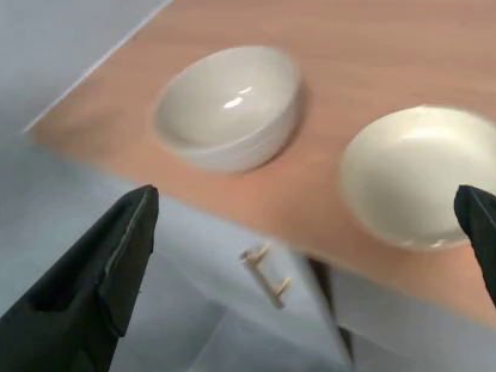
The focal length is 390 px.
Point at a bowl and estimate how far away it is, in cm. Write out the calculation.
Position in the image: (432, 150)
Opposite edges: (362, 224), (495, 123)
Apparent size = √((495 - 362)² + (224 - 123)²) = 167 px
Real size ≈ 15.0 cm
Distance = focal length · real size / apparent size = 390 · 15.0 / 167 = 35.0 cm
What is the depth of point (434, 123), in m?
0.385
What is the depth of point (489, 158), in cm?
34.6
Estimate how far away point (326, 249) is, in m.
0.359
